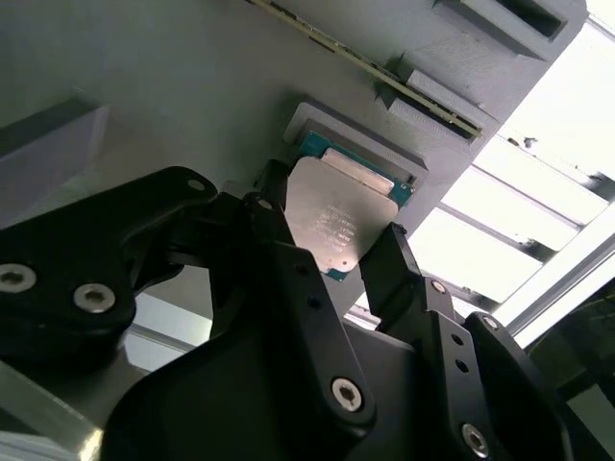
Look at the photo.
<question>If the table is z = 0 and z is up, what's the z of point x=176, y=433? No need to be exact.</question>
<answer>It's 0.12 m up.</answer>
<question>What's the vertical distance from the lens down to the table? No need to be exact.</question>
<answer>It's 0.15 m up.</answer>
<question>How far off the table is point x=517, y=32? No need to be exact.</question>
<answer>Its height is 0.03 m.</answer>
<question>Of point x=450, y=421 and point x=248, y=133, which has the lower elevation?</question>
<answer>It's point x=248, y=133.</answer>
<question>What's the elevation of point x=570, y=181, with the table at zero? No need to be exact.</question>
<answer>It's 0.00 m up.</answer>
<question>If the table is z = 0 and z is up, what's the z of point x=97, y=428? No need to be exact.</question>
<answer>It's 0.12 m up.</answer>
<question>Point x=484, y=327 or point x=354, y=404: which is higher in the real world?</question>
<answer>Point x=354, y=404 is higher.</answer>
